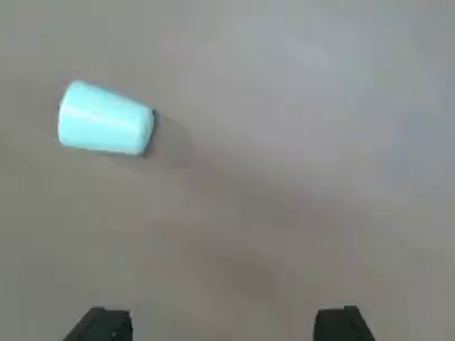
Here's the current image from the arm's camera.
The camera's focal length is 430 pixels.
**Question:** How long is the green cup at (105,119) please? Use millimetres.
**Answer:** about 104 millimetres

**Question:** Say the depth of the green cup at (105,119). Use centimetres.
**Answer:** about 45 centimetres

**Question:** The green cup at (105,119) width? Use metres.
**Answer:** about 0.07 metres

